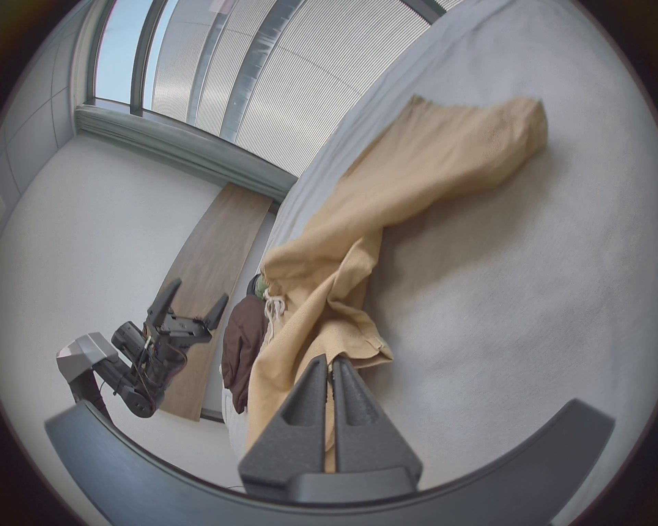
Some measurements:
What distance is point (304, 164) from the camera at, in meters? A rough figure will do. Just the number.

1.21

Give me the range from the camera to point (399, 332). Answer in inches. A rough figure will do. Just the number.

5

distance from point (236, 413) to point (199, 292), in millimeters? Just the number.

674

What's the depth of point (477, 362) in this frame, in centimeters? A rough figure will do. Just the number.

7

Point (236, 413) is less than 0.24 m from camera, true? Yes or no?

No

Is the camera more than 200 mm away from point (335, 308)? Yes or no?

No

